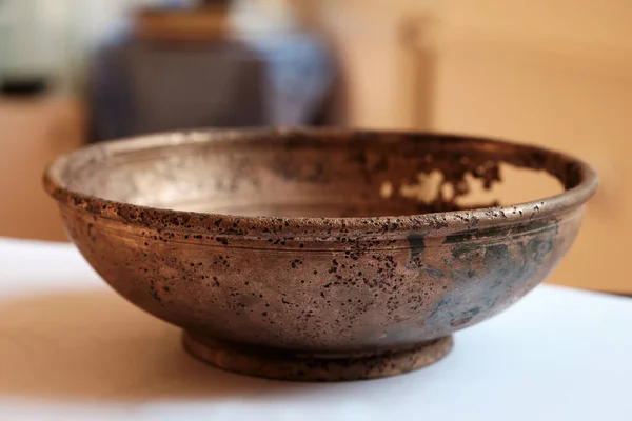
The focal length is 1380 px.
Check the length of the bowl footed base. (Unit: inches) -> About 3.9 inches.
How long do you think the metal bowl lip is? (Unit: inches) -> About 7.5 inches.
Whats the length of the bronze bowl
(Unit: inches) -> About 7.1 inches.
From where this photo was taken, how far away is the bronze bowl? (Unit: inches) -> About 18.2 inches.
